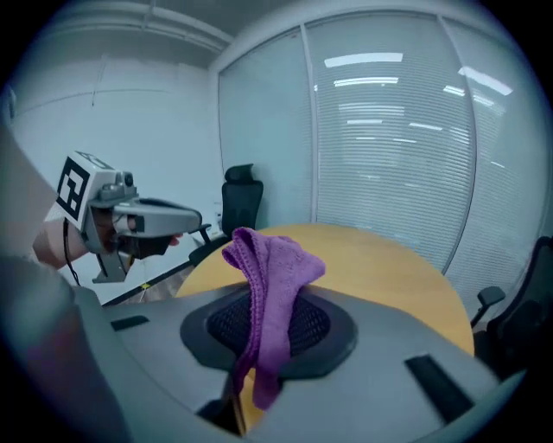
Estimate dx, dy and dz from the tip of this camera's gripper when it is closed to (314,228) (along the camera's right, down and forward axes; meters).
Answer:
(0.254, 0.008, 0.698)

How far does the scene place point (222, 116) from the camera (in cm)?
125.6

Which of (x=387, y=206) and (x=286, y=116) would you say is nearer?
(x=387, y=206)

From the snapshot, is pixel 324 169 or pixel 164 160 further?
pixel 164 160

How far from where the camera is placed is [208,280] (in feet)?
1.352

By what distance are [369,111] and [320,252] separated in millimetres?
912

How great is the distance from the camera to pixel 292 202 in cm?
113.1

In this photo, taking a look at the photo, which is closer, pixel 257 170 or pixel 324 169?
pixel 324 169

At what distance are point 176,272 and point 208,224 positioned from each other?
36.40 inches

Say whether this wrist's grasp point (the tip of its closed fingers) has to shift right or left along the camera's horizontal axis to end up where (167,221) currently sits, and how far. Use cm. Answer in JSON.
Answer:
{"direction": "left", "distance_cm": 11.5}

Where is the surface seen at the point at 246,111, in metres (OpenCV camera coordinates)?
(-0.291, -1.077, 1.069)

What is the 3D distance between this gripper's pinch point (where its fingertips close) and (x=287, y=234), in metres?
0.650

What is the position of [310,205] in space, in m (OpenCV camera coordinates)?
(0.283, -0.112, 1.041)

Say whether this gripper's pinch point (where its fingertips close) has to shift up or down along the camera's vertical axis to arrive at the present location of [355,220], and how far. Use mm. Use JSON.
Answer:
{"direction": "up", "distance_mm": 46}

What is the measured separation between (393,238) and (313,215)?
62.3cm

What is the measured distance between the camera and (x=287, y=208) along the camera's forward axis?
1186 millimetres

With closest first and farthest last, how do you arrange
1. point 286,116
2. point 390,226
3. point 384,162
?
point 384,162 < point 390,226 < point 286,116

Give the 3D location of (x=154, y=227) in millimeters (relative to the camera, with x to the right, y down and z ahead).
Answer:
(-132, 9, 112)

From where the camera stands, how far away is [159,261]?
1.257 m

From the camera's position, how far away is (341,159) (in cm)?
78.7

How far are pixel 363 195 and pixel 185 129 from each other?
1.961 m

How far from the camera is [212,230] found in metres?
1.643

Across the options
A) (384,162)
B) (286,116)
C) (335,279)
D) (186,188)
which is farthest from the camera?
(186,188)

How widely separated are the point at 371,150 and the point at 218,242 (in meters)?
1.528

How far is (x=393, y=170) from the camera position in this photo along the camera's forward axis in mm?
618

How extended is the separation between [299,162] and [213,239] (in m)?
1.228

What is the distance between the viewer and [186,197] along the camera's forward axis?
1.423 metres
